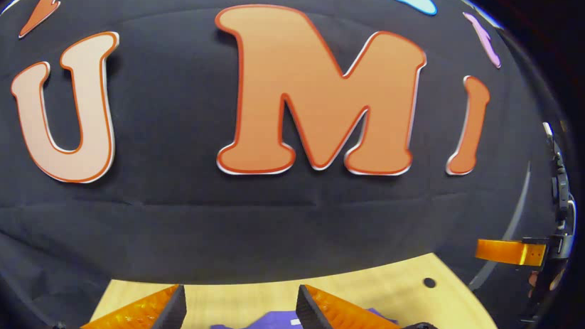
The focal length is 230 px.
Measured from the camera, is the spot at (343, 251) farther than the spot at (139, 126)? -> yes
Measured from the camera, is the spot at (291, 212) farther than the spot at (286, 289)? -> no
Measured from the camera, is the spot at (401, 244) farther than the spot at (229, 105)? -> yes
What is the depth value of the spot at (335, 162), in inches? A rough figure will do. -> 16 inches
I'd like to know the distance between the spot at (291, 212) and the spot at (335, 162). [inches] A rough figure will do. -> 5 inches
